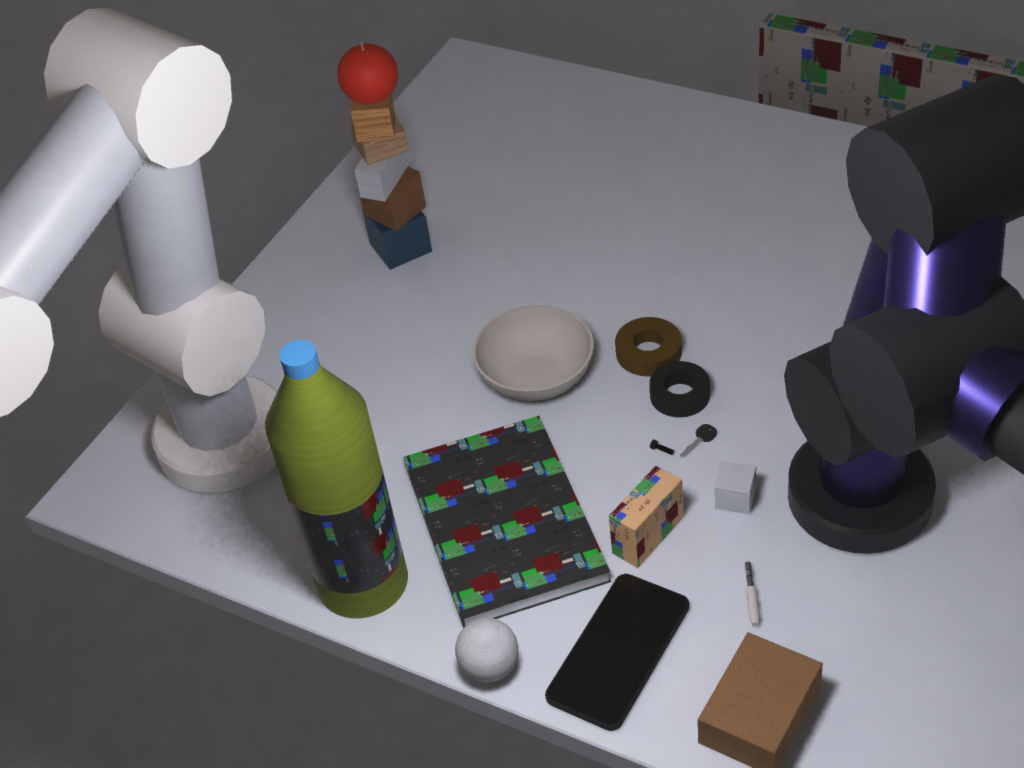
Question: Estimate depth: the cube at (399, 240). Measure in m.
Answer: 1.76

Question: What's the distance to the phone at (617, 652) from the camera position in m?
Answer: 1.39

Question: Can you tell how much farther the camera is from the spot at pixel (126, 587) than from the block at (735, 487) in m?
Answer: 1.19

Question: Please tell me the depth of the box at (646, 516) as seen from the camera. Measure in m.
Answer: 1.43

